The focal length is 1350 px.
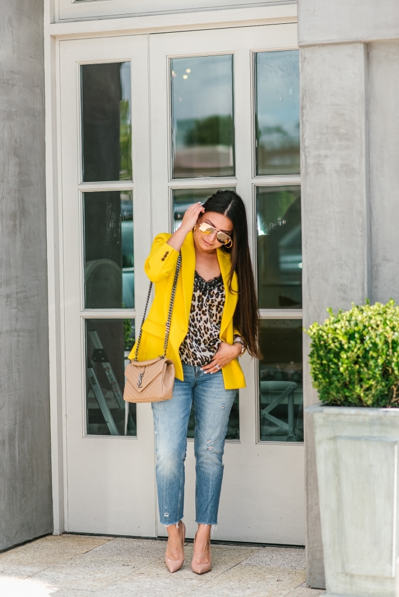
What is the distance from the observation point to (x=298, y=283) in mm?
6745

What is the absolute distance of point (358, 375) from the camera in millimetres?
4646

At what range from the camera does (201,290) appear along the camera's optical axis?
6.04 meters

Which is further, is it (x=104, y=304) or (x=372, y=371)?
(x=104, y=304)

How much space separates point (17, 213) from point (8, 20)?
3.12 feet

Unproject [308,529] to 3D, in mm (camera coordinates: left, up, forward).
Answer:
(-461, -976, 5674)

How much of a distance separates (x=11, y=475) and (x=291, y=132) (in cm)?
221

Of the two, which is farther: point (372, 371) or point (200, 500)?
point (200, 500)

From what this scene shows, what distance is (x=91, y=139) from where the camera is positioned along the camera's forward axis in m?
7.16

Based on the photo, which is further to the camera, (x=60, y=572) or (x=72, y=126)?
(x=72, y=126)

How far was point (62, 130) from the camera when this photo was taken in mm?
7181

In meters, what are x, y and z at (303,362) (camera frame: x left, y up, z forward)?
(-0.46, -0.29, 5.96)

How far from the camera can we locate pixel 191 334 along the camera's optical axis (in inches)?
238

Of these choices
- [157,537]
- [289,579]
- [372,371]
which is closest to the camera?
[372,371]

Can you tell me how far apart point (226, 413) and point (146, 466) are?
3.34 ft

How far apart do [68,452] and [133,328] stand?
2.52 ft

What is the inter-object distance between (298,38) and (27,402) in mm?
2467

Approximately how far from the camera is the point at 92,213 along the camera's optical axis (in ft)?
23.5

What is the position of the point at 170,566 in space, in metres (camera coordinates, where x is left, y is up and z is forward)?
(0.13, -1.20, 6.03)

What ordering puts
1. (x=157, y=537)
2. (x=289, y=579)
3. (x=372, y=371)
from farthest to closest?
(x=157, y=537) > (x=289, y=579) > (x=372, y=371)

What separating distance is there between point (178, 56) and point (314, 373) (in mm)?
2620

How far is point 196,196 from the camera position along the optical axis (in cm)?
694

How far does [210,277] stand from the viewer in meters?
6.11
